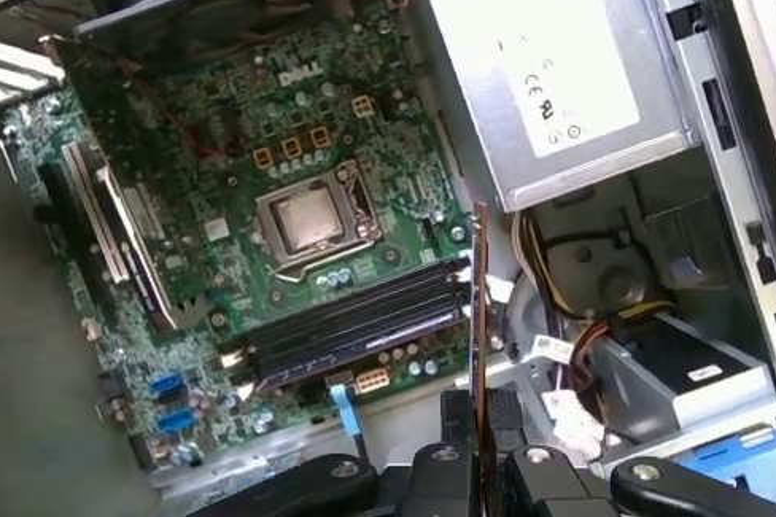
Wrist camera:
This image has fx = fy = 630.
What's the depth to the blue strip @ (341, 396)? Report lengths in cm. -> about 37 cm
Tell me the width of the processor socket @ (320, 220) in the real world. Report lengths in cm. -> about 7 cm
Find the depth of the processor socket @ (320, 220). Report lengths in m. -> about 0.38 m
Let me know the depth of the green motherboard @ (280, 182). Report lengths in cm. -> about 38 cm
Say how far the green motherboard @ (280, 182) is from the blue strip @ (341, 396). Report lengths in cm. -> about 13 cm
